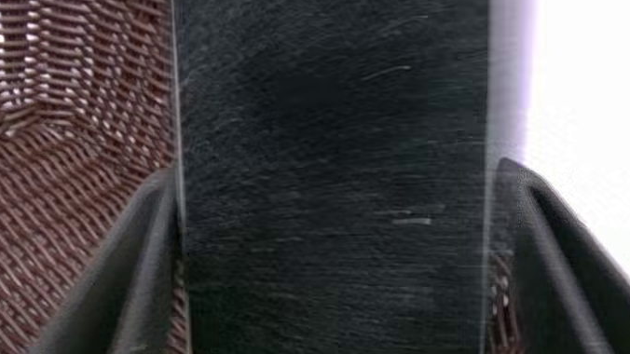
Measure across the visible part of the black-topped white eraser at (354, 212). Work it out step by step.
Actual size ≈ 4.7 cm
Edge pixels: (182, 215), (484, 211)
Size in pixels = sqrt((484 - 182)^2 + (215 - 211)^2) = 302 px
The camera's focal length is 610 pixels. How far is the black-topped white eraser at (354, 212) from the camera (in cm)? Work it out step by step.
Distance from the camera = focal length * actual size / size in pixels = 610 * 4.7 / 302 = 9.5 cm
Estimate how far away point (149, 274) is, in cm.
9.3
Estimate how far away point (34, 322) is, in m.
0.23
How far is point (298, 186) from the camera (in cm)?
9.1
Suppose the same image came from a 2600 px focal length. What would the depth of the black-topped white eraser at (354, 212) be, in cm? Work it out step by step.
Distance from the camera = focal length * actual size / size in pixels = 2600 * 4.7 / 302 = 40.5 cm
